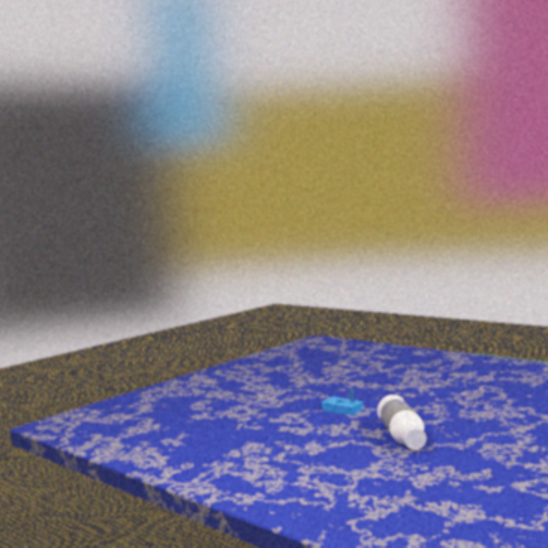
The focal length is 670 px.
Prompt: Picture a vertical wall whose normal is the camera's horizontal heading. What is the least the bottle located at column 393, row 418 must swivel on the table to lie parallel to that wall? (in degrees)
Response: 86 deg.

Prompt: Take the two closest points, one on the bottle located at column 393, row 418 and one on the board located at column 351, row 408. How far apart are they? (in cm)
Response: 7 centimeters.

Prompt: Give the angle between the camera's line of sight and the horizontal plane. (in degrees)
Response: 7 deg.

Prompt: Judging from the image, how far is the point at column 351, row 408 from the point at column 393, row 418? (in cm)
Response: 15 centimeters.

